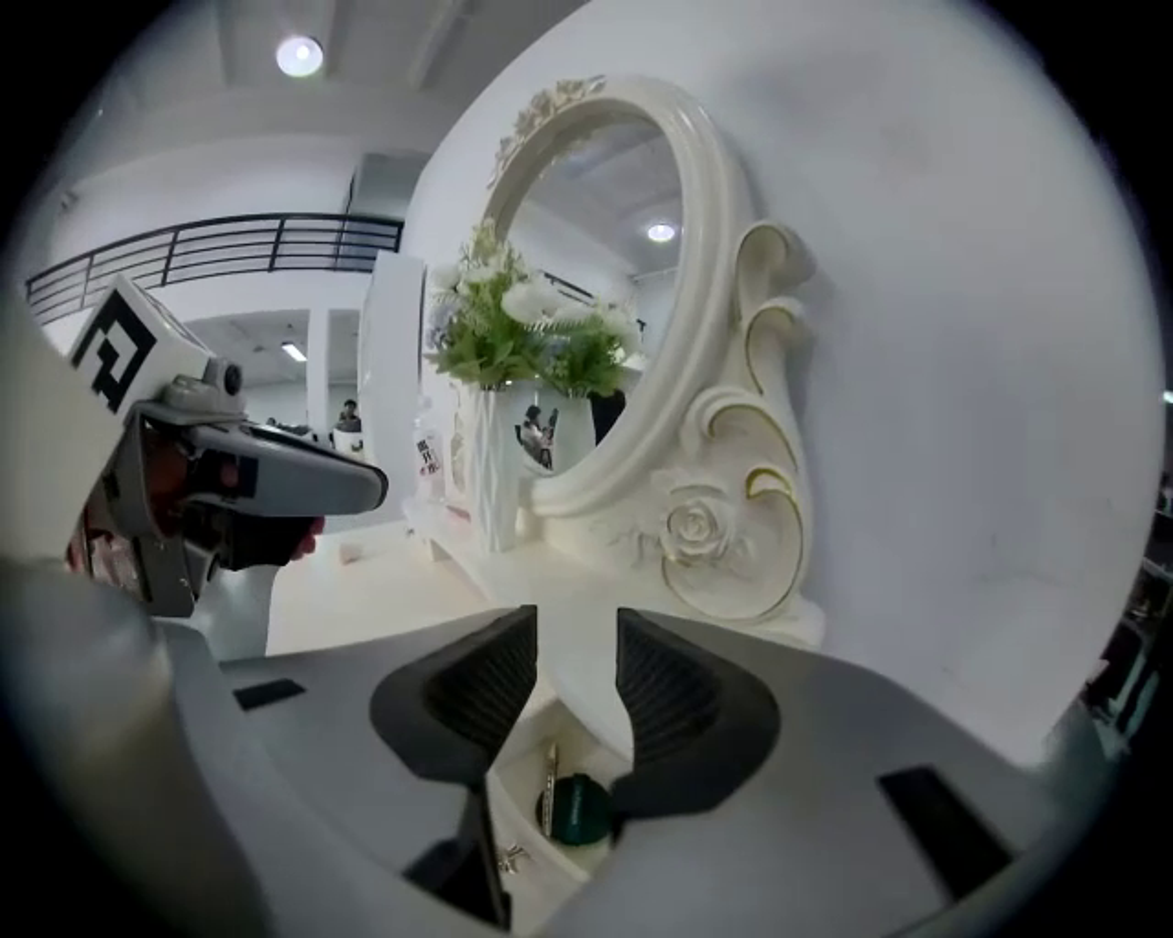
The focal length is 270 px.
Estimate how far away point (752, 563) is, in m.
0.184
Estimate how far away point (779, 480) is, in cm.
16.6
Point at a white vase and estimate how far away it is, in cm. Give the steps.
Location: (495, 455)
Edge pixels: (486, 550), (496, 392)
Size in the image = sqrt((496 - 486)**2 + (550 - 392)**2) = 158 px
Actual size ~ 20.6 cm
Depth = focal length * actual size / size in the image = 270 * 20.6 / 158 = 35.2 cm
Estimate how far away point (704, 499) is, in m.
0.203
